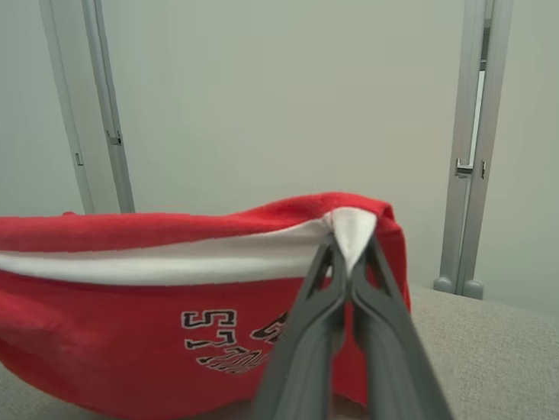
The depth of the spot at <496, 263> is 595 mm.
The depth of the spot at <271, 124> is 810 mm.
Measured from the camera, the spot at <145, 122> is 999 mm away.
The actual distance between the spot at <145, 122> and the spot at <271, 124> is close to 372 mm.
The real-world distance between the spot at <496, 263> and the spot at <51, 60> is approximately 1056 mm.
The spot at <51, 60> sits 938 mm from the camera.
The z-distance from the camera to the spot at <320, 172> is 778 mm.
